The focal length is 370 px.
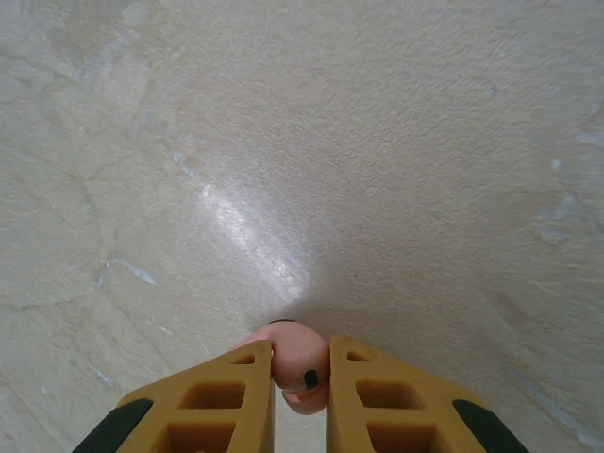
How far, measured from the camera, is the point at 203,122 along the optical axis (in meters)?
0.108

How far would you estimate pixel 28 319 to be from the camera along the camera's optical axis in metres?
0.149

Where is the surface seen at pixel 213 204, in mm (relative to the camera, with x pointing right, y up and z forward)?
(-25, 6, 110)

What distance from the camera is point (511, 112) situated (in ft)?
0.263

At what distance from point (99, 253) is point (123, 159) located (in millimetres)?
35

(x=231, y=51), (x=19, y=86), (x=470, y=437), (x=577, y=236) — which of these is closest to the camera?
(x=470, y=437)

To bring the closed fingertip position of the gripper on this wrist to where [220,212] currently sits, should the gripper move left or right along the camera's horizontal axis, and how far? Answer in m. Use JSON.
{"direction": "left", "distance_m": 0.024}

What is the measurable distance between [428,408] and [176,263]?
85mm

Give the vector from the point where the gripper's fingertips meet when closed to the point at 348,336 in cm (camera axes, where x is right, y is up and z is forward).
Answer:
(1.3, 0.3, 0.7)

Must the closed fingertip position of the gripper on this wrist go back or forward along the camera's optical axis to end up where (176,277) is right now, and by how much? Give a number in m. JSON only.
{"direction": "forward", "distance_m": 0.025}

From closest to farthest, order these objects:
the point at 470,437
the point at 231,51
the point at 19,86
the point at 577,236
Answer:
the point at 470,437, the point at 577,236, the point at 231,51, the point at 19,86

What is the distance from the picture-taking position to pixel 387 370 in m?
0.074

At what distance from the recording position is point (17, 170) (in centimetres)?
13.9

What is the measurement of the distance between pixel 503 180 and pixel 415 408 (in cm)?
5.2

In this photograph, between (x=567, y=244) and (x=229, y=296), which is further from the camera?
(x=229, y=296)

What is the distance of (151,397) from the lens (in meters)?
0.065

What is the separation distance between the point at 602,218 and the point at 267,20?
0.299ft

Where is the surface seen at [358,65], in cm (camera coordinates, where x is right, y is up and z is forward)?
(1.4, 3.9, 9.0)

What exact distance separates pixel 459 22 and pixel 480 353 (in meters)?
0.077

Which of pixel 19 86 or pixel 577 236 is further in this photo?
pixel 19 86

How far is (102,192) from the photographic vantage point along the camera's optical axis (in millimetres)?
126

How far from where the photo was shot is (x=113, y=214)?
0.410 ft

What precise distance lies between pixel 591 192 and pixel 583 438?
2.19 inches

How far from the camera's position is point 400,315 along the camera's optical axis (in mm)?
95

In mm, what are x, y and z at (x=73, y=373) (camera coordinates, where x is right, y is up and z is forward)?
(-88, -58, 144)

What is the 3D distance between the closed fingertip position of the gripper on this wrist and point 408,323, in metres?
0.028

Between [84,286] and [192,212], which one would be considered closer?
[192,212]
